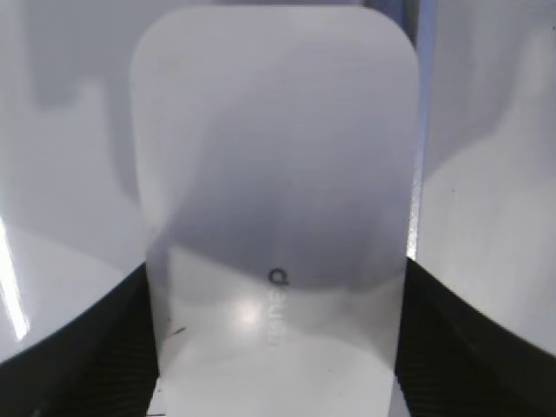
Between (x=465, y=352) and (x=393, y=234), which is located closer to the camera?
(x=465, y=352)

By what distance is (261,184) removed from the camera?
3.56 inches

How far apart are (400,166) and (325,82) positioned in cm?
2.4

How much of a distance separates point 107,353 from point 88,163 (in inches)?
2.70

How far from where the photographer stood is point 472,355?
73 millimetres

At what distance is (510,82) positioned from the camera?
0.431ft

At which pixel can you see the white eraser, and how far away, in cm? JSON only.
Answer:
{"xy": [274, 200], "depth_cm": 9.2}

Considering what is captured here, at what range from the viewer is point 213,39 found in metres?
0.083

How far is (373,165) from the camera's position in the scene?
3.56 inches

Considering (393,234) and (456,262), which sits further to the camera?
(456,262)

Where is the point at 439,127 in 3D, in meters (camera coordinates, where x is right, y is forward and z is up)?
(0.050, 0.135, 0.021)

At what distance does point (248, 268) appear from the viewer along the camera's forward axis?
0.096 m

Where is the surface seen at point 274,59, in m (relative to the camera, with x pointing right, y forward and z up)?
(-0.001, 0.084, 0.026)

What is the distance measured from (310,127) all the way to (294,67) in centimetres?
1.2

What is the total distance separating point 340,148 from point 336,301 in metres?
0.036

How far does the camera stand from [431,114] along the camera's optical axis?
0.134 m

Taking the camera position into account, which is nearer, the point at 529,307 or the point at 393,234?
the point at 393,234

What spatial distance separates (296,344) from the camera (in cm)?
10.3
